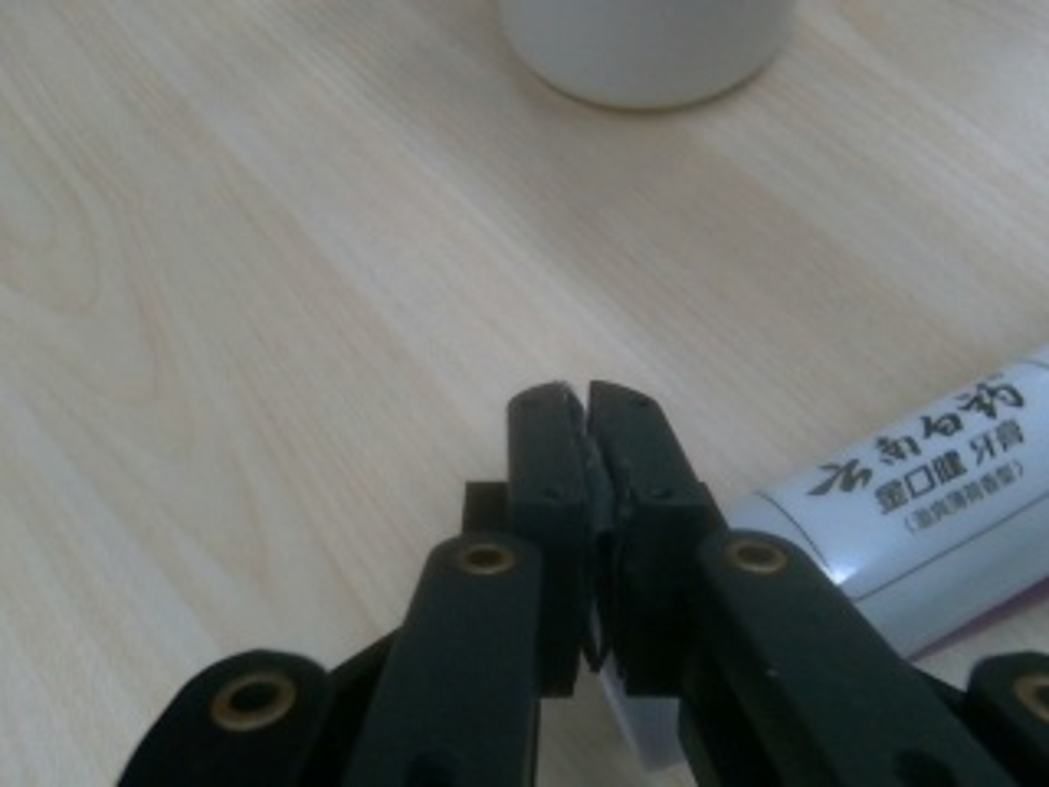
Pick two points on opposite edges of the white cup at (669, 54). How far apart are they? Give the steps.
Real size ≈ 5.7 cm
Endpoints: (519, 54), (771, 54)
Size in the image = 771 - 519 = 252 px
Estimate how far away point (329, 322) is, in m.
0.150
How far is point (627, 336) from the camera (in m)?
0.142
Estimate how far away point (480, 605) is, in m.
0.062
